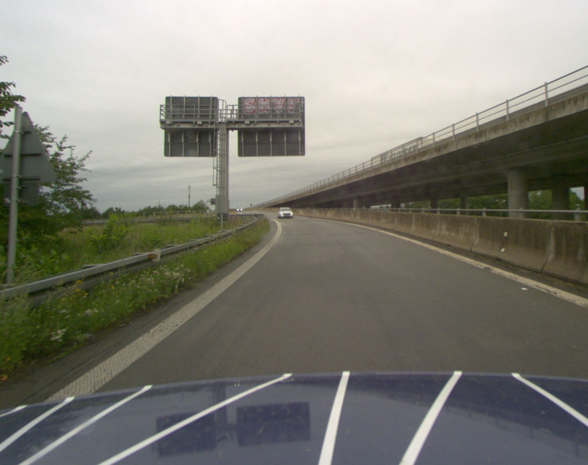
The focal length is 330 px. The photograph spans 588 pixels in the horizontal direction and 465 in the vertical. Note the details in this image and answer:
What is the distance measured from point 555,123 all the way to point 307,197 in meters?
62.1

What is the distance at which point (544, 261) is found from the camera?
5649 millimetres

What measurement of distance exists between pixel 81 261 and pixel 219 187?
45.7 feet

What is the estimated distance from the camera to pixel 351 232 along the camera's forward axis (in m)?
20.7

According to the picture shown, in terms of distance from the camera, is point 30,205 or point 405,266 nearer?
point 30,205

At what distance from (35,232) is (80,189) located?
4.12 ft

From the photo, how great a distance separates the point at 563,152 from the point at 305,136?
1591 cm

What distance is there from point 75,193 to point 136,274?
285 cm

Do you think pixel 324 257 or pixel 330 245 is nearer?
pixel 324 257

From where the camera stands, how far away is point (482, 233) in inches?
318

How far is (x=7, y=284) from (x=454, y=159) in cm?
2298

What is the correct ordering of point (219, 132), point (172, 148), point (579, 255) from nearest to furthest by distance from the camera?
point (579, 255) < point (219, 132) < point (172, 148)

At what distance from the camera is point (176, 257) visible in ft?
27.3

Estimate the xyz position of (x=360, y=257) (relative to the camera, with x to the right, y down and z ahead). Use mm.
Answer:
(2202, 798, 10430)

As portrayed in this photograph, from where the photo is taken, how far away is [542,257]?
5.76 meters

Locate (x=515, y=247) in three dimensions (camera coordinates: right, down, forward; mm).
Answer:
(4918, 345, 6667)

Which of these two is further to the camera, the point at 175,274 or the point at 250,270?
the point at 250,270

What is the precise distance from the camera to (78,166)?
8.04 metres

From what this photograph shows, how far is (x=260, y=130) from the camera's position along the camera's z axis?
23153 millimetres

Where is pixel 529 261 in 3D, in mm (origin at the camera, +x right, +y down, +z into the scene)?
(4787, 595, 6058)

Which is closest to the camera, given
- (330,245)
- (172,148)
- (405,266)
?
(405,266)

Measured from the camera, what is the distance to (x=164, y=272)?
7.25 metres

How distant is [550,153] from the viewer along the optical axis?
629 inches
